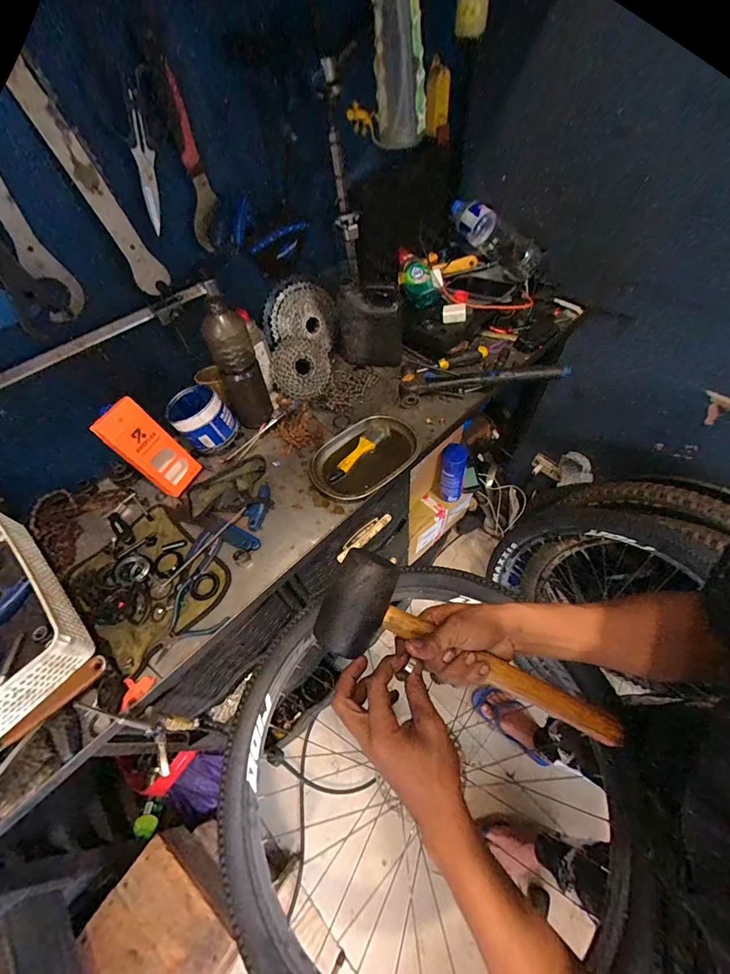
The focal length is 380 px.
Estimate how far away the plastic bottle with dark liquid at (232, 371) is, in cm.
72.0
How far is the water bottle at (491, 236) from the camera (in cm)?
93.1
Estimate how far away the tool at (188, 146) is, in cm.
56.6
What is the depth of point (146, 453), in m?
0.667
